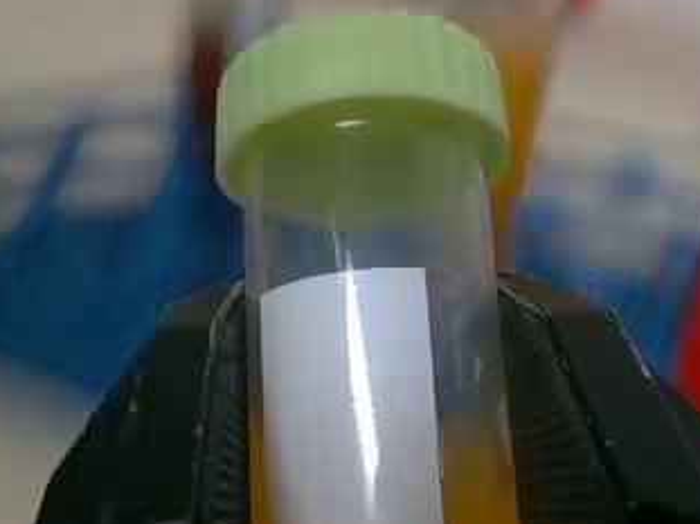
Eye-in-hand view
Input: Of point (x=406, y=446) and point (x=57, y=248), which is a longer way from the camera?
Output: Point (x=57, y=248).
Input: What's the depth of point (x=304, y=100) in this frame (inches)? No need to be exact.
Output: 3 inches.
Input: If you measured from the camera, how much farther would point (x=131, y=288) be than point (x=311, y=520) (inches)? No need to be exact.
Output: 5 inches.
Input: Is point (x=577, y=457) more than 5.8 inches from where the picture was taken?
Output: No.
